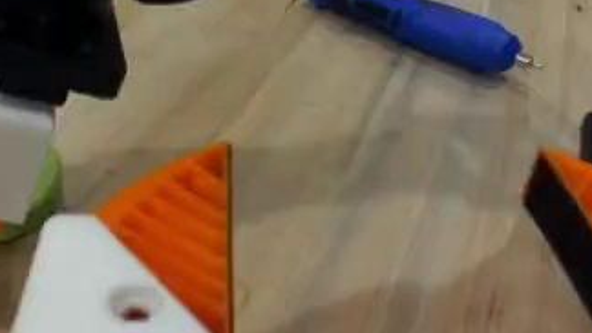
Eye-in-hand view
What's the camera depth reading for the spot at pixel (496,251) in mm? Answer in JSON. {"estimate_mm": 434}
Farther one, the spot at pixel (251,53) or the spot at pixel (304,313)? Answer in JSON. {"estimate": "spot at pixel (251,53)"}
How much larger is the depth of the spot at pixel (359,6) than that of the spot at pixel (340,266) in mm? Answer in JSON. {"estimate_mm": 229}
Which one is more distant from the lens: the spot at pixel (565,279) or the spot at pixel (399,2)? Answer in JSON. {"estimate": "spot at pixel (399,2)"}
How far apart are the spot at pixel (251,53) and the spot at pixel (359,6) in real space, point to point in mm? Answer in JSON. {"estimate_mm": 124}
